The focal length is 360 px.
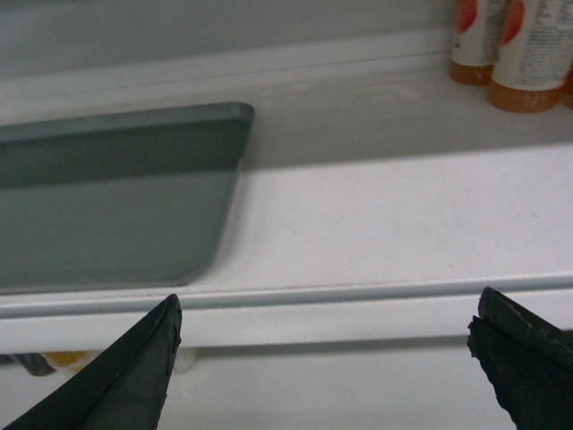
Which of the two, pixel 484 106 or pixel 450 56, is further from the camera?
pixel 450 56

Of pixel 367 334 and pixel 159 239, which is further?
pixel 159 239

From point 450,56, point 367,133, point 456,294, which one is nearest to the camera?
point 456,294

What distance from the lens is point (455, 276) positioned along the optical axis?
21.8cm

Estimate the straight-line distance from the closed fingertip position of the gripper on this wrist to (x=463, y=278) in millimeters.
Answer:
150

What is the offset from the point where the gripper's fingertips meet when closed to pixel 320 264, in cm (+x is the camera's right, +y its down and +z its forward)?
(1.0, 0.6, 13.7)

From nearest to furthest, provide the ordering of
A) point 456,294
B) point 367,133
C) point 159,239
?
1. point 456,294
2. point 159,239
3. point 367,133

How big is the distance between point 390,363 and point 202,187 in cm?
35.8

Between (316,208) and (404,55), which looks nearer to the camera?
(316,208)

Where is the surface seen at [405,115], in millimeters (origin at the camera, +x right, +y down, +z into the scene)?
(123, -116, 384)

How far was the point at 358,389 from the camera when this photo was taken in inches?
18.51

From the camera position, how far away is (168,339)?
8.7 cm

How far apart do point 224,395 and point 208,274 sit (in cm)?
31.7

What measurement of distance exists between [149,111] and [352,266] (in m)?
0.328

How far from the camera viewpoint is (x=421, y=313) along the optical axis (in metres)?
0.215

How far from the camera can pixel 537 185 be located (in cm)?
27.3

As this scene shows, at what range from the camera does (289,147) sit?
36.0 cm

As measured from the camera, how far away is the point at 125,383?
0.227 ft

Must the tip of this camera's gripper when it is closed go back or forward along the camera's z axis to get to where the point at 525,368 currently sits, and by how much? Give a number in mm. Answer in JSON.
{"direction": "back", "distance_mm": 22}

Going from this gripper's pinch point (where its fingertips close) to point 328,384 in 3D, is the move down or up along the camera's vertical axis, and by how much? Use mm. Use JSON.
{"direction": "down", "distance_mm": 198}

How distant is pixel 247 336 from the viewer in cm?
22.9

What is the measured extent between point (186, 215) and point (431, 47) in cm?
37.7

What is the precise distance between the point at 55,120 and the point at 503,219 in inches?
19.58

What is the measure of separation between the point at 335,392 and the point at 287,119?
1.169ft

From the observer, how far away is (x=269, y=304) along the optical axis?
226mm

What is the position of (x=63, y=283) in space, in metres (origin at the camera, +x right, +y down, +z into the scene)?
(-0.159, 0.043, 0.246)

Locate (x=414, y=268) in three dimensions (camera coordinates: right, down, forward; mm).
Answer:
(78, 29, 227)
